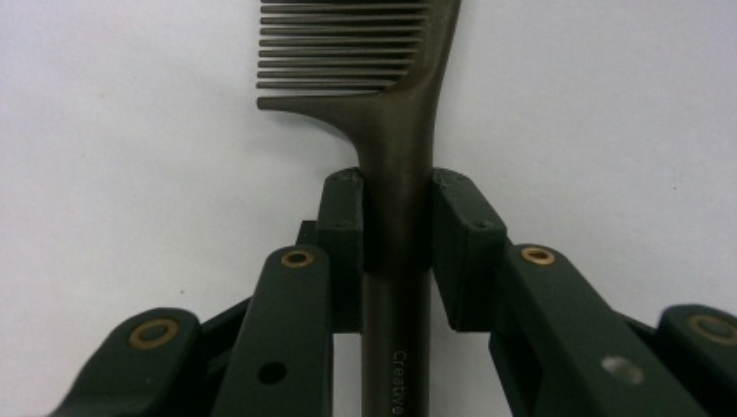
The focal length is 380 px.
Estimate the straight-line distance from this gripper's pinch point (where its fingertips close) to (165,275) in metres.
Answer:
0.072

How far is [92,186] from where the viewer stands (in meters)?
0.111

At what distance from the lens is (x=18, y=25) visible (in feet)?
0.342

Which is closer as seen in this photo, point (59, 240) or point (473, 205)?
point (473, 205)

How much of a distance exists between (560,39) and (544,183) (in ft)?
0.128

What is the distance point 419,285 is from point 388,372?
0.071 feet

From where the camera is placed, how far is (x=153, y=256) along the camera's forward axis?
11.4 centimetres

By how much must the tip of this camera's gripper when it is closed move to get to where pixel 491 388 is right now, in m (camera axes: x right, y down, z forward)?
(0.030, 0.050, 0.005)

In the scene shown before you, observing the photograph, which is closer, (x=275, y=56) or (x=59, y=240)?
(x=275, y=56)

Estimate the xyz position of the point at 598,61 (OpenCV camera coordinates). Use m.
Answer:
(0.062, -0.040, 0.101)

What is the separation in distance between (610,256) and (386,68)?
8.4cm

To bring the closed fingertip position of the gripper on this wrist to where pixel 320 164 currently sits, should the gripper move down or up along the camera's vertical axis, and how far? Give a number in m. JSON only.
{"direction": "up", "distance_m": 0.019}

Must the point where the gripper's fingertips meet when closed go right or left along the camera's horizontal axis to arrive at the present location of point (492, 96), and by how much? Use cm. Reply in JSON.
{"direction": "right", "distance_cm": 2.6}

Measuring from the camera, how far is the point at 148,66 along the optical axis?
0.345 ft

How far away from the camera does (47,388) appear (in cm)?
12.3

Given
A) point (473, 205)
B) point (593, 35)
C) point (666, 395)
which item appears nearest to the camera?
point (666, 395)

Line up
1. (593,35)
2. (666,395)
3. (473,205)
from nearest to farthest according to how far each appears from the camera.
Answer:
(666,395)
(473,205)
(593,35)

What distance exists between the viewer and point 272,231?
11.2 cm

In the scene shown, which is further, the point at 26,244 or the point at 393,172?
the point at 26,244

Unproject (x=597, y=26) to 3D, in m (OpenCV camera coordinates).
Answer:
(0.061, -0.048, 0.100)

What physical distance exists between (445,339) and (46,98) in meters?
0.137

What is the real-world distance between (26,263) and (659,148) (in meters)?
0.190

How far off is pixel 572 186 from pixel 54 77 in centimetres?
15.0

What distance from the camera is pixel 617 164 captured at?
10.5 cm

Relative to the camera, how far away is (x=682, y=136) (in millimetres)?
103

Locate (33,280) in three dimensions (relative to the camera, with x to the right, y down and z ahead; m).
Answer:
(-0.104, 0.023, 0.117)

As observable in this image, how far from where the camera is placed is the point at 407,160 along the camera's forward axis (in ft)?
0.279
